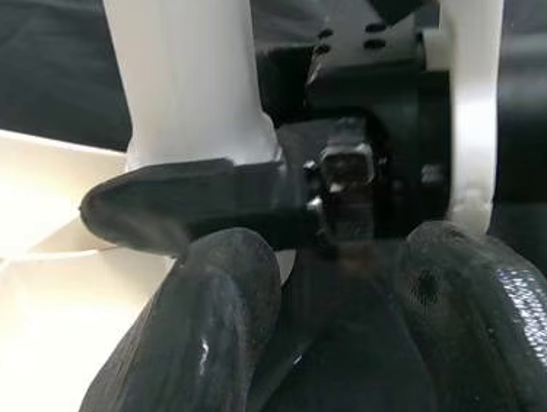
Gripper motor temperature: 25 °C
Q: How far away does the white leg at column 171, row 16 sit from the point where this was shot?
A: 14.5 centimeters
Q: I need to know: is pixel column 231, row 126 nearer the camera than pixel column 3, row 181 is? Yes or no?
A: yes
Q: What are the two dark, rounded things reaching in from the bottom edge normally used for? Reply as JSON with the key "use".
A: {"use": "gripping and holding objects"}
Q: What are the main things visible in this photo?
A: Dark gripper fingers, white upright pieces, a black fitting with a metallic part, a pale panel-like surface
Q: depth from camera for pixel column 366, row 127
A: 14.6 centimeters
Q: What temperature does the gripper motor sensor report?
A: 25 °C
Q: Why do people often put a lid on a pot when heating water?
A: A lid traps heat, so the water boils sooner.
Q: What's the distance from my viewpoint to pixel column 493, row 309?
A: 6.6 centimeters
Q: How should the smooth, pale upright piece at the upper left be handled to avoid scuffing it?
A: Grip gently, without scraping
